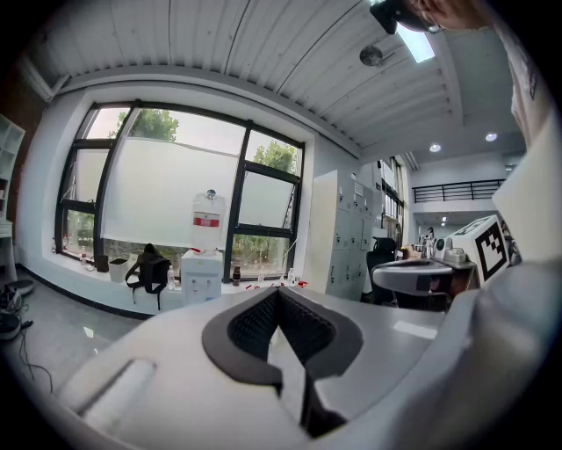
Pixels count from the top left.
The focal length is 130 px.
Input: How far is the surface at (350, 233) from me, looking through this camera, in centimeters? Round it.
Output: ~150 cm
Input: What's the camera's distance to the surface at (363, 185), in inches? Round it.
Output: ~65 in
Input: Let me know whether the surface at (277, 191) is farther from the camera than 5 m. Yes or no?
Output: No
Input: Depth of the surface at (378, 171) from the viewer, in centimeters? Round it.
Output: ~293 cm
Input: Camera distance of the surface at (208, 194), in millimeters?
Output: ~932 mm
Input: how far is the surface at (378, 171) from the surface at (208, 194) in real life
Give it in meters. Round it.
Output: ~3.91 m
